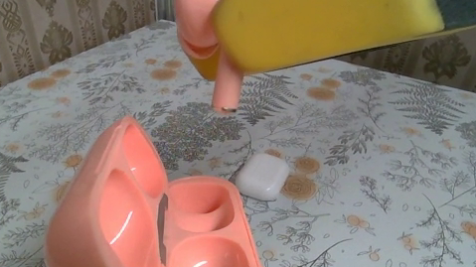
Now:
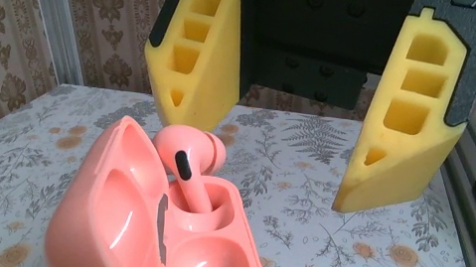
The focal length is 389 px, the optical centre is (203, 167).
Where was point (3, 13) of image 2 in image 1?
out of view
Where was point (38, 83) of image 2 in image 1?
[138, 16]
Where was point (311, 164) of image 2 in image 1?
[420, 131]
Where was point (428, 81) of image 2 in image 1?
out of view
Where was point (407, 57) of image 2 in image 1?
out of view
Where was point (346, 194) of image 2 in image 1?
moved
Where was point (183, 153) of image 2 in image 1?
moved
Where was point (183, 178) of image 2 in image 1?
moved
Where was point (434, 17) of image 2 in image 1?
out of view
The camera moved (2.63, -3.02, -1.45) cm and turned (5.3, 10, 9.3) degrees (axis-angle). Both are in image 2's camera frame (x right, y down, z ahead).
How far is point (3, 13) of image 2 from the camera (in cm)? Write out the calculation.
Match in image 1: out of view, so can't triangulate
Depth by eye ≈ 68.1 cm
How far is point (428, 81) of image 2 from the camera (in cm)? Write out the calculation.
Match in image 1: out of view, so can't triangulate
Depth by eye ≈ 11.4 cm
